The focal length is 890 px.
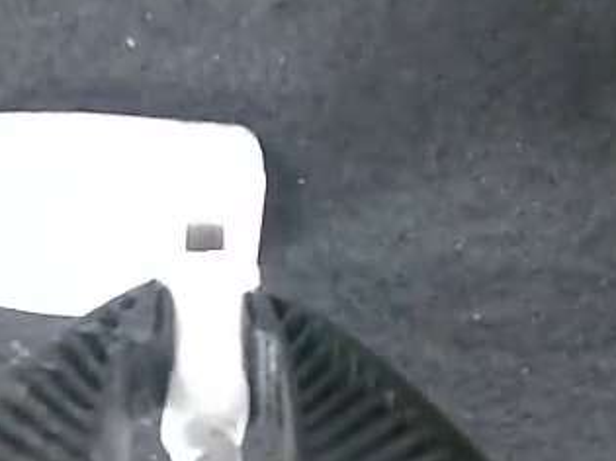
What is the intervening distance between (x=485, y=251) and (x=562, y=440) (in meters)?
0.05

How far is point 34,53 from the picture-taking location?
13.5 cm

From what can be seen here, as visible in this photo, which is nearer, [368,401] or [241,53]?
[368,401]

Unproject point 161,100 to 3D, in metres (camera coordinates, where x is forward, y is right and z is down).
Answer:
(0.140, -0.024, -0.021)

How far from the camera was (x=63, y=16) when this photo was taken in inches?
5.17

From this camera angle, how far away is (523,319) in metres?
0.17

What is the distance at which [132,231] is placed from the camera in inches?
5.50

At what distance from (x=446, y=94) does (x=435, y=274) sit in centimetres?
3.7

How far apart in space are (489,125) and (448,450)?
2.49 inches

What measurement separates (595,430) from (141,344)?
11.1 cm

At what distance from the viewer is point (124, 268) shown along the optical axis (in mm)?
143

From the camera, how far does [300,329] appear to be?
120mm

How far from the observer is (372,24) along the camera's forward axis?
0.13 meters

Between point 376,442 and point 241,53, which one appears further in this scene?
point 241,53

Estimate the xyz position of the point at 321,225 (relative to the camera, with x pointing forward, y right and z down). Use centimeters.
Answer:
(15.6, 0.2, -0.1)

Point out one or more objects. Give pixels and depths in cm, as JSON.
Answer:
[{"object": "white outlet block", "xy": [100, 209], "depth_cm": 13.9}, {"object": "white two-prong plug", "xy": [210, 405], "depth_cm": 12.2}]

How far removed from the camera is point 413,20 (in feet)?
0.43

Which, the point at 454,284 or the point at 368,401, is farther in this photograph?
the point at 454,284
